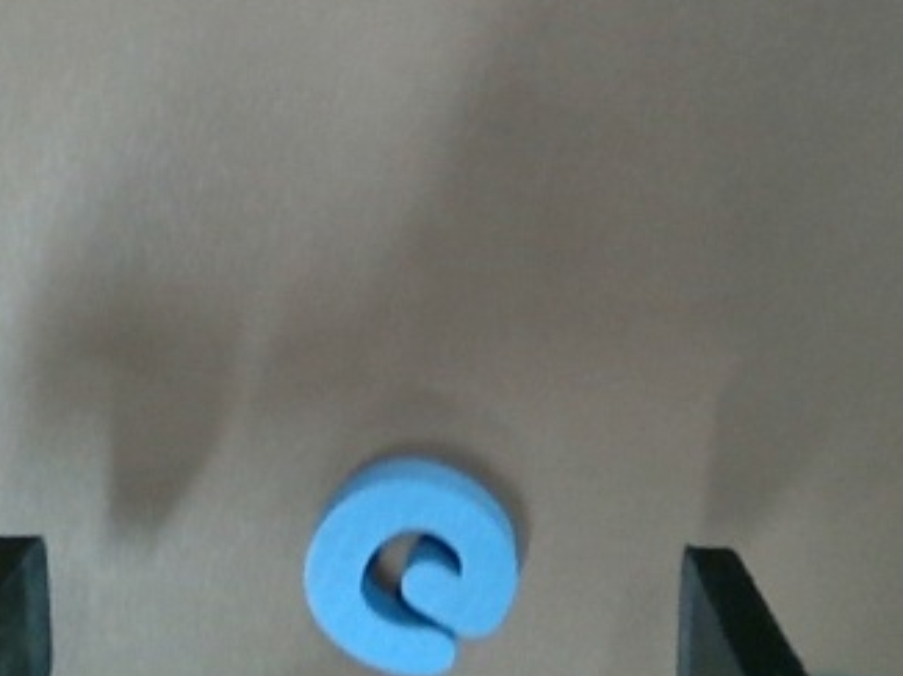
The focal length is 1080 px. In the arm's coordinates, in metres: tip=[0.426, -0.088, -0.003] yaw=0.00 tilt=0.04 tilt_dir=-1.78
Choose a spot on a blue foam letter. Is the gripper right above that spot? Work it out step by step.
Blue foam letter: at (411, 563)
Going straight down, the gripper lands at: (365, 597)
Gap right in the picture ~ 0.007 m
Gap up in the picture ~ 0.006 m
Picture right, in the arm's axes = (cos(yaw), sin(yaw)) = (cos(0.00), sin(0.00)) = (1.000, 0.000)
Picture up, in the arm's axes = (-sin(yaw), cos(yaw)) = (0.000, 1.000)
Move = gap right * picture right + gap up * picture up = 0.007 * (1.000, 0.000) + 0.006 * (0.000, 1.000) = (0.007, 0.006) m
Target = tip + move = (0.426, -0.088) + (0.007, 0.006) = (0.433, -0.082) m
Length of the move = sqrt(0.007**2 + 0.006**2) = 0.009 m
Lined up (within 0.02 m)? 0.009 < 0.02, so yes
